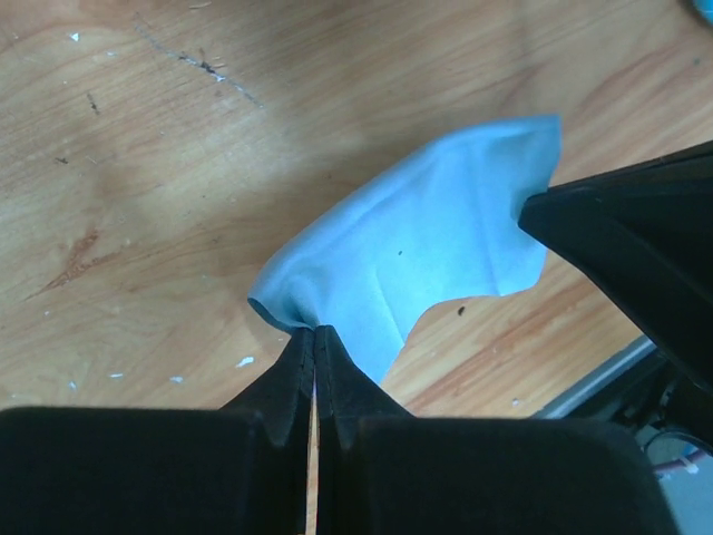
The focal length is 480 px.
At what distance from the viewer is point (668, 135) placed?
25.4 centimetres

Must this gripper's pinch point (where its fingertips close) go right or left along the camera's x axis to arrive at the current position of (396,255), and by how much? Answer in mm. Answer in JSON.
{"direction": "right", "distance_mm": 25}

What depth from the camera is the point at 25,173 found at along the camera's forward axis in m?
0.128

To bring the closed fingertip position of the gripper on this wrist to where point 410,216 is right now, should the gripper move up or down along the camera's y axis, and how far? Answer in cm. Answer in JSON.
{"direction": "up", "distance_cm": 3.6}

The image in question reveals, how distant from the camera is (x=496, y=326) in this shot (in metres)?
0.243

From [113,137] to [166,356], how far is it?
77 millimetres

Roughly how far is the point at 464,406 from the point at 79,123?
215 mm

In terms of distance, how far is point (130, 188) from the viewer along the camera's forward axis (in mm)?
143

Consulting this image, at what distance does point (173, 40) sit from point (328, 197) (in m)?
0.071

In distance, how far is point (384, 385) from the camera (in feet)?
0.728

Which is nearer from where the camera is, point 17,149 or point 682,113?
point 17,149

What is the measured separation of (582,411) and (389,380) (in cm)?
15.2

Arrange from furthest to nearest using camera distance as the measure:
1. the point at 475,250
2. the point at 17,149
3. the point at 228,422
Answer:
the point at 475,250
the point at 17,149
the point at 228,422

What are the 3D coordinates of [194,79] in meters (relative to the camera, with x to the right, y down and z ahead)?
(-0.049, -0.056, 0.141)

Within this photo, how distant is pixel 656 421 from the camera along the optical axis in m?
0.329

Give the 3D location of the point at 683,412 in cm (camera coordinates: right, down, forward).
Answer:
(20.2, 9.0, 31.0)

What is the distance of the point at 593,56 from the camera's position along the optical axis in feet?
0.697

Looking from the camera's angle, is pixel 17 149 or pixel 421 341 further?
pixel 421 341

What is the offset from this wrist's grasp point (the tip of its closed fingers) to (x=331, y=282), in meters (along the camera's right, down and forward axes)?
(0.005, -0.016, -0.007)

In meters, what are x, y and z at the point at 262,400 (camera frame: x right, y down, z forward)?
(-0.017, 0.024, 0.086)

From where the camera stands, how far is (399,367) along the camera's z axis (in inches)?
8.75

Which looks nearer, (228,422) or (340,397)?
(228,422)

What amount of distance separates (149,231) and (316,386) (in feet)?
0.282

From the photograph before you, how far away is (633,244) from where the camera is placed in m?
0.146

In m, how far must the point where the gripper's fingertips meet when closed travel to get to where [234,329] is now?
0.043

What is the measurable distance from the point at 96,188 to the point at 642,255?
0.533 feet

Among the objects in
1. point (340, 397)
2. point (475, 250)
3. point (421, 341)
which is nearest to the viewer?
point (340, 397)
